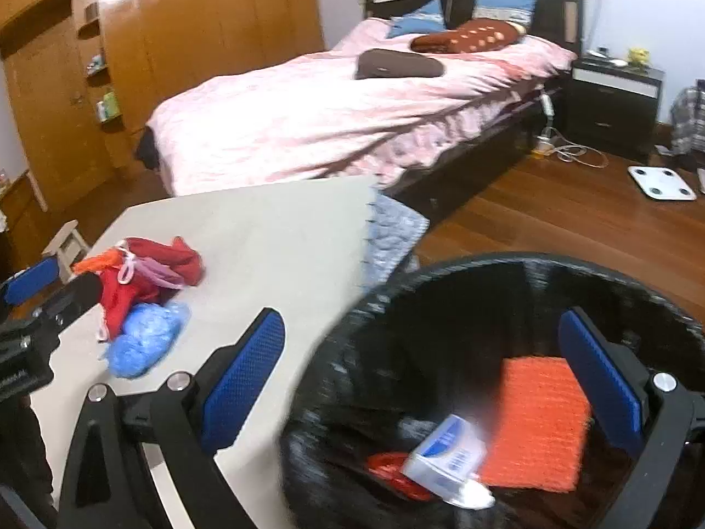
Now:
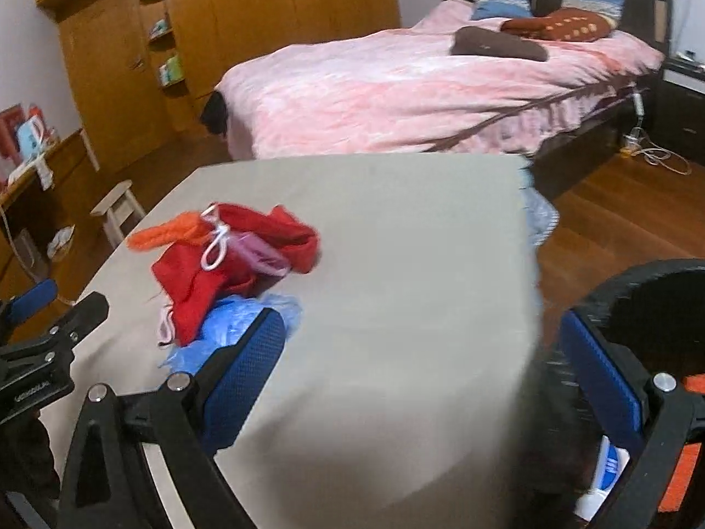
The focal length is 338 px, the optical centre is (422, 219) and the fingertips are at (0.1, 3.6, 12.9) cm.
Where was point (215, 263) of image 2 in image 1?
[127, 279]
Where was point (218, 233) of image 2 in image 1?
[127, 259]
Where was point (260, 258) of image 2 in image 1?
[160, 276]
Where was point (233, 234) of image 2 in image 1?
[138, 259]
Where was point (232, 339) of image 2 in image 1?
[144, 334]
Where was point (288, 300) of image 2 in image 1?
[182, 305]
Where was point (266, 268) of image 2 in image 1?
[165, 283]
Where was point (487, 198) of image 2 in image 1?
[333, 216]
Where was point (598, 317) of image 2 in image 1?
[372, 310]
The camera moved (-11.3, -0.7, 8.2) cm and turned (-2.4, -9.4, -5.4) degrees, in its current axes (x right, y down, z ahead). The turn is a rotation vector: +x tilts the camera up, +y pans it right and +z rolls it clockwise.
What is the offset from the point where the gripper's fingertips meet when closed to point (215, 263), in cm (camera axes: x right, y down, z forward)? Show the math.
Match in image 1: (127, 279)
Lens distortion: too large to triangulate
Depth by eye ≈ 19.5 cm
Right of the camera ≈ -13.9 cm
Down from the camera ≈ 2.9 cm
Offset = (right, down, depth) − fingertips = (-13.9, 2.9, 19.5) − (0.1, 3.6, 12.9) = (-14.0, -0.7, 6.6) cm
Between the fingers? no
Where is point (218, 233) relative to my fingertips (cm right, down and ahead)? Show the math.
Match in image 1: (127, 259)
Lens distortion: too large to triangulate
Depth by eye ≈ 20.8 cm
Right of the camera ≈ -14.5 cm
Down from the camera ≈ 1.0 cm
Offset = (right, down, depth) − fingertips = (-14.5, 1.0, 20.8) − (0.1, 3.6, 12.9) = (-14.6, -2.6, 7.9) cm
Between the fingers? no
